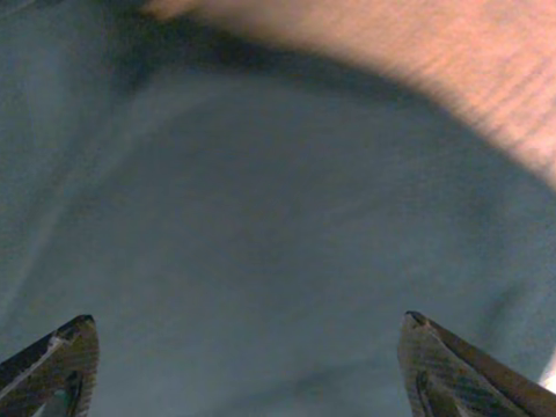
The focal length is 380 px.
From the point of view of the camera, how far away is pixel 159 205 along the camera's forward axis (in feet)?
0.715

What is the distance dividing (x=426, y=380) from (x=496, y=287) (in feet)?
0.563

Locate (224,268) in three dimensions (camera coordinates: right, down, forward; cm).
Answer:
(-3.3, 3.6, 22.4)

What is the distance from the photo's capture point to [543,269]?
227mm

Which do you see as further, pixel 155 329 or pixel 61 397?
pixel 155 329

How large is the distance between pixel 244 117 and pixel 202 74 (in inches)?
1.33

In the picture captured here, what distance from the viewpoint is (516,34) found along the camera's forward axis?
0.208 m

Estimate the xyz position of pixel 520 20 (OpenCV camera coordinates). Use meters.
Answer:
(0.127, -0.099, 0.206)

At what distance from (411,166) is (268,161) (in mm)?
81

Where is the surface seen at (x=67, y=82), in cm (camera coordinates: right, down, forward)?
(-11.9, -7.1, 20.2)

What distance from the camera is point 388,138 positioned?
21.9 centimetres

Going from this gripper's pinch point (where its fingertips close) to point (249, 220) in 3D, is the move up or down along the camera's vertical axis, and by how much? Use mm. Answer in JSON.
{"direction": "up", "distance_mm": 27}

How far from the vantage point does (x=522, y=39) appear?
0.208 m

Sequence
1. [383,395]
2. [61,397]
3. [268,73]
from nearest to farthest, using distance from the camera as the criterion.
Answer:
[61,397], [268,73], [383,395]

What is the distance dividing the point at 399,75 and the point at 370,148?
43 mm

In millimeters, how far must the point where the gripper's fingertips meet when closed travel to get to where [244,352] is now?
148

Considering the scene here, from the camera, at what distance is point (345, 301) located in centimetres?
22.7

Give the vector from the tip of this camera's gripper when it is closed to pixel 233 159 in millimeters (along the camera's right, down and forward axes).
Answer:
(-18, -63, 124)

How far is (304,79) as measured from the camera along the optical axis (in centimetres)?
21.6

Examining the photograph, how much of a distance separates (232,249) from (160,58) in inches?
4.58

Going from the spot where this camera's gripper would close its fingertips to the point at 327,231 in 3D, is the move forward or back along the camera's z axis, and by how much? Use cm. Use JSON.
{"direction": "forward", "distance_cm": 12.8}

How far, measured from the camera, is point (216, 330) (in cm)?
23.0

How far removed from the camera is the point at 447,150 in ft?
0.717

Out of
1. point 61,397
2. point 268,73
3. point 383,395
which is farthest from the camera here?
point 383,395

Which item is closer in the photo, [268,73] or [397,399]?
[268,73]

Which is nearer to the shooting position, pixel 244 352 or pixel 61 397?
pixel 61 397

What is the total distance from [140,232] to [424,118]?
0.176m
